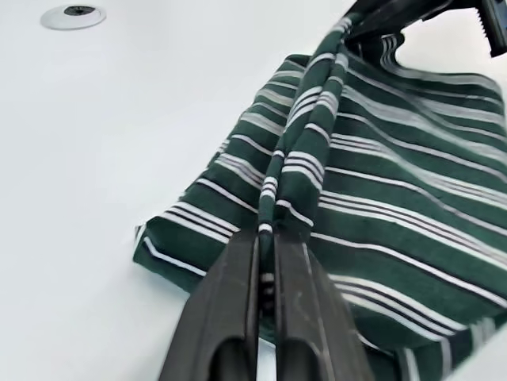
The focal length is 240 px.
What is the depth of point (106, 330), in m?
0.10
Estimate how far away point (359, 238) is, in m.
0.10
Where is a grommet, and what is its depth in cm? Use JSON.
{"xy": [74, 17], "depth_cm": 23.6}
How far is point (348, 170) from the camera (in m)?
0.12
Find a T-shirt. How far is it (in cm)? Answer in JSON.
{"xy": [395, 214], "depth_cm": 11.0}
